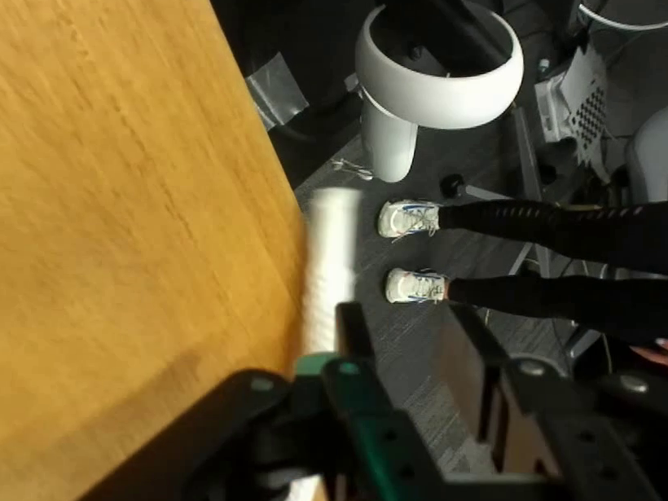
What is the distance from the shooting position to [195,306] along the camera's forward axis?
20.3 cm

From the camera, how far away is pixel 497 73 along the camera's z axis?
1.065ft

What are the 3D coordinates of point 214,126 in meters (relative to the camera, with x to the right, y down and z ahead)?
(-0.041, -0.043, 0.204)

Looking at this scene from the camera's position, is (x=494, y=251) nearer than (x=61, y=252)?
No

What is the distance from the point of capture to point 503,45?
0.336m

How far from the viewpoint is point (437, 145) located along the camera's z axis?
1804 mm

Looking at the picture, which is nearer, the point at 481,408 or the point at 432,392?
the point at 481,408

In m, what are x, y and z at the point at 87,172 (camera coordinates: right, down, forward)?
(-0.073, -0.023, 0.174)

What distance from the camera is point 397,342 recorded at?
5.616 feet

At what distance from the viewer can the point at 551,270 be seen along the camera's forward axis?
2.101 meters

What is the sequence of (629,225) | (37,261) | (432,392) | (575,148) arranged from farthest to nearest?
(575,148) → (432,392) → (629,225) → (37,261)

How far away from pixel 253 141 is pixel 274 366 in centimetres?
8.5

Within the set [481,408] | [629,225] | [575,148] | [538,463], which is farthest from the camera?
[575,148]

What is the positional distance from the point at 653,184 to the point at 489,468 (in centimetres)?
108.7

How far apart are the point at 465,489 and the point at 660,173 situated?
1695mm

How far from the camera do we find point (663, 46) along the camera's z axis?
264.2 cm

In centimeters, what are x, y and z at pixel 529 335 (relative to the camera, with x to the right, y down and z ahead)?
(71.7, 31.4, 224.8)

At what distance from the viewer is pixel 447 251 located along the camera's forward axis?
6.095 feet

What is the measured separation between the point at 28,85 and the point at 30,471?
11.0 cm

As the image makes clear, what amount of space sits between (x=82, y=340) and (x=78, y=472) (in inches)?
1.59

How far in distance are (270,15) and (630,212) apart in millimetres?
1152

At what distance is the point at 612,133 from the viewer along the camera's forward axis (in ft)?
8.234

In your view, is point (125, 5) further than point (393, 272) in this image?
No
